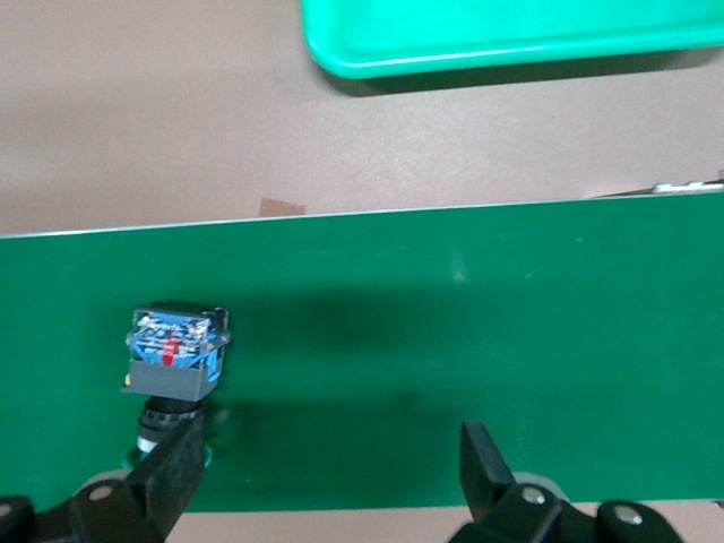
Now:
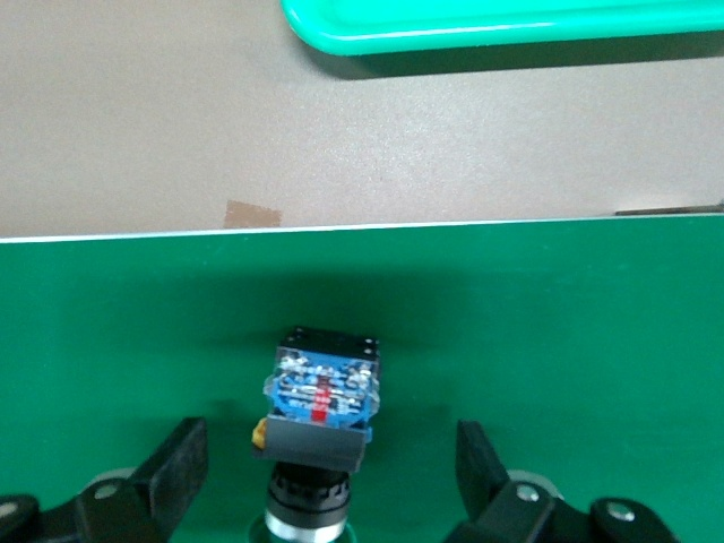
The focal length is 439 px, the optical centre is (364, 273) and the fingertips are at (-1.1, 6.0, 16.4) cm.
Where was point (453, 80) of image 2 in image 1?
[444, 95]
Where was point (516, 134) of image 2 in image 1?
[497, 137]
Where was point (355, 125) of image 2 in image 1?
[365, 133]
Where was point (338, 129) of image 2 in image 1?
[351, 137]
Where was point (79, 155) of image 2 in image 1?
[137, 164]
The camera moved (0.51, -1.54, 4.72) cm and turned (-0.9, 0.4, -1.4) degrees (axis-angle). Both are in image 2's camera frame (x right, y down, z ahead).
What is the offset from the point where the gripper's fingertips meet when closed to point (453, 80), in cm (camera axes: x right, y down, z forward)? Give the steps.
In image 1: (444, 95)
Lens distortion: small
Without the rotation = (444, 95) rotated by (0.9, -0.4, 1.4) degrees = (446, 89)
Disparity in y = 89 − 80 = 9 px, too small to triangulate
Estimated depth ≈ 21.6 cm
Right of the camera = (x − centre x) × depth ÷ focal length = (453 − 364) × 21.6 ÷ 439 = 4.4 cm
Down from the camera = (y − centre y) × depth ÷ focal length = (80 − 273) × 21.6 ÷ 439 = -9.5 cm
From the fingertips = (right, down, depth) − fingertips = (4.4, -9.5, 21.6) − (-1.1, 6.0, 16.4) = (5.5, -15.5, 5.2) cm
Between the fingers? no
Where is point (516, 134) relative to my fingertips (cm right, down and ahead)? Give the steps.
In image 1: (497, 137)
Lens distortion: small
Without the rotation = (497, 137) rotated by (0.9, -0.4, 1.4) degrees = (498, 133)
Disparity in x = 498 − 516 = -18 px
Pixels from centre = 498 − 364 = 134 px
Depth = (focal length × move right − pixels from centre × move ahead) ÷ disparity = (439 × 0.51 − 134 × 4.72) ÷ (-18) = (223.89 − 632.48) ÷ (-18) = -408.59 ÷ (-18) = 22.7 cm
Right of the camera = (x − centre x) × depth ÷ focal length = (516 − 364) × 22.7 ÷ 439 = 7.9 cm
Down from the camera = (y − centre y) × depth ÷ focal length = (134 − 273) × 22.7 ÷ 439 = -7.2 cm
From the fingertips = (right, down, depth) − fingertips = (7.9, -7.2, 22.7) − (-1.1, 6.0, 16.4) = (9.0, -13.2, 6.3) cm
Between the fingers? no
